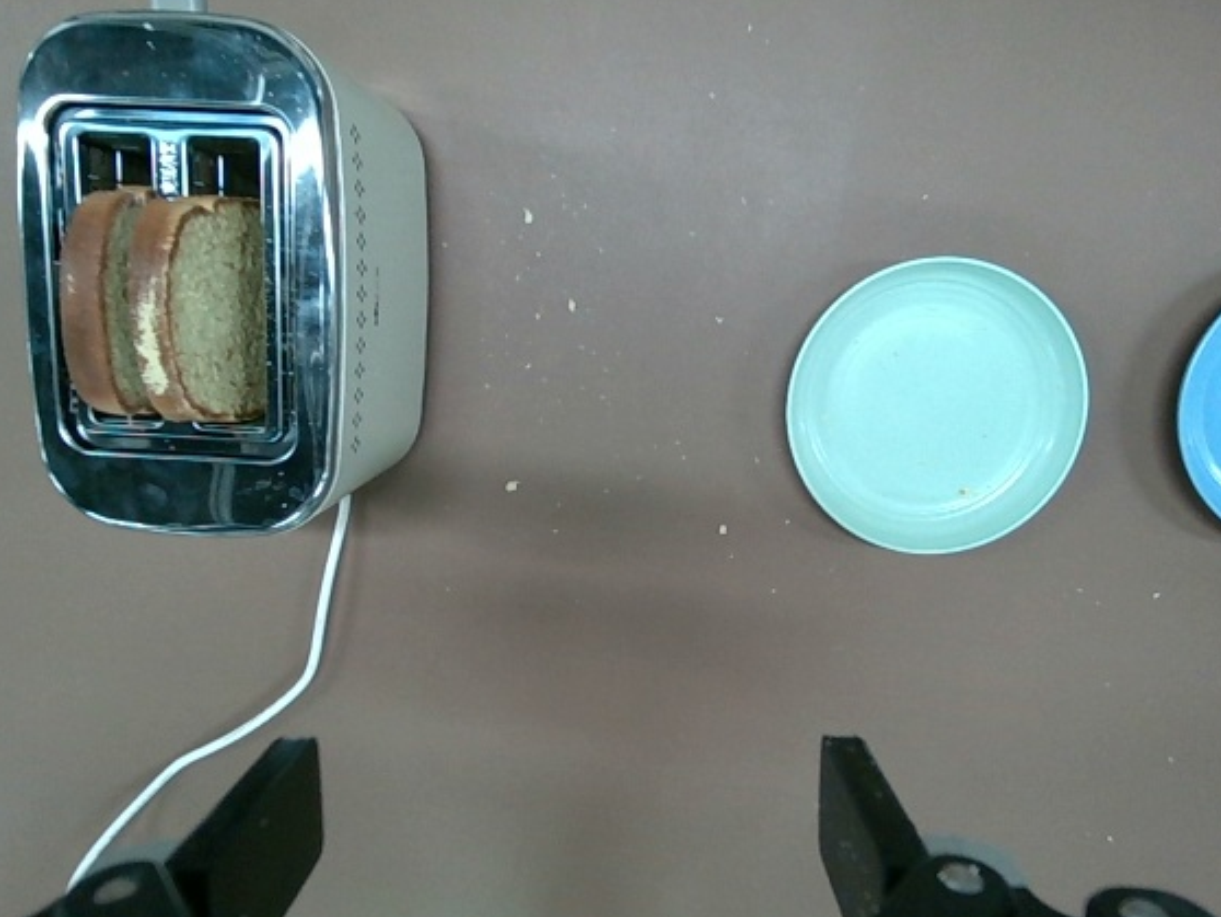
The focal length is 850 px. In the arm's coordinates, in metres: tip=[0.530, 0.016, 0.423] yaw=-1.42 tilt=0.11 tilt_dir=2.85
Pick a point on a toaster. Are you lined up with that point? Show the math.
Toaster: at (173, 97)
Where the gripper would land: (640, 408)
Error right in the image ≈ -0.205 m
Error up in the image ≈ 0.175 m
Image right, in the arm's axes = (cos(yaw), sin(yaw)) = (cos(-1.42), sin(-1.42)) = (0.150, -0.989)
Image up, in the arm's axes = (-sin(yaw), cos(yaw)) = (0.989, 0.150)
Move = error right × image right + error up × image up = -0.205 × (0.150, -0.989) + 0.175 × (0.989, 0.150) = (0.142, 0.229) m
Goal = tip + move = (0.530, 0.016) + (0.142, 0.229) = (0.672, 0.245) m
Distance to move = √(0.142² + 0.229²) = 0.269 m
Lined up (within 0.02 m)? 0.269 ≥ 0.02, so no
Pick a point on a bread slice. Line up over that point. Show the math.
Bread slice: at (198, 248)
Where the gripper would land: (640, 408)
Error right in the image ≈ -0.189 m
Error up in the image ≈ 0.107 m
Image right, in the arm's axes = (cos(yaw), sin(yaw)) = (cos(-1.42), sin(-1.42)) = (0.150, -0.989)
Image up, in the arm's axes = (-sin(yaw), cos(yaw)) = (0.989, 0.150)
Move = error right × image right + error up × image up = -0.189 × (0.150, -0.989) + 0.107 × (0.989, 0.150) = (0.077, 0.203) m
Goal = tip + move = (0.530, 0.016) + (0.077, 0.203) = (0.607, 0.219) m
Distance to move = √(0.077² + 0.203²) = 0.217 m
Lined up to begin with (within 0.02 m)? 0.217 ≥ 0.02, so no
